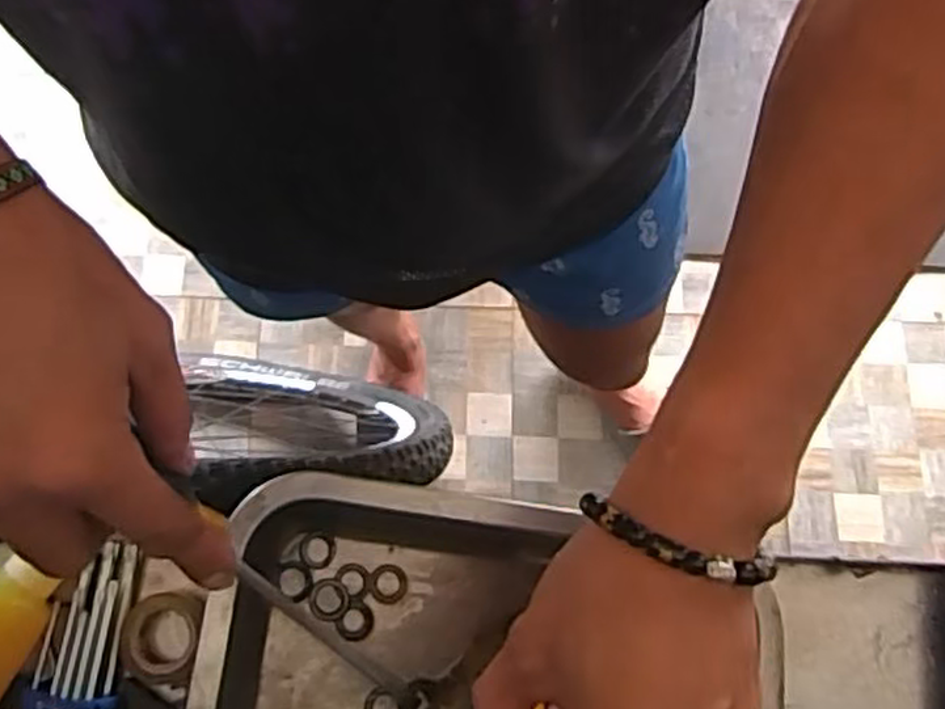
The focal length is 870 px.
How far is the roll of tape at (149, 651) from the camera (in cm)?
42.5
